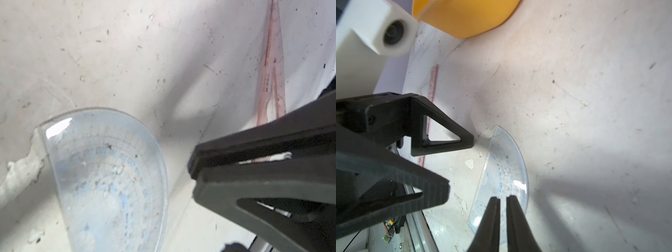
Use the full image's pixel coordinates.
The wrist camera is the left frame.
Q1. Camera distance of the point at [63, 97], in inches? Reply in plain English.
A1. Seen from the camera, the point at [63, 97] lies at a depth of 4.0 in.

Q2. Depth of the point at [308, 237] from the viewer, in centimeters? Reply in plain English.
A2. From the viewpoint of this photo, the point at [308, 237] is 15.7 cm away.

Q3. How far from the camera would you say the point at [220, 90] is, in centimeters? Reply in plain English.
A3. From the viewpoint of this photo, the point at [220, 90] is 18.6 cm away.

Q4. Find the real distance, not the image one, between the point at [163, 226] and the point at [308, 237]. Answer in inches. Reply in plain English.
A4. In the real scene, the point at [163, 226] and the point at [308, 237] are separated by 2.5 in, point to point.

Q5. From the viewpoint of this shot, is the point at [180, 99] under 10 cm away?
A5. no

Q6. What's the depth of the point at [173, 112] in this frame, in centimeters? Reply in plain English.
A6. The range from the camera to the point at [173, 112] is 15.4 cm.

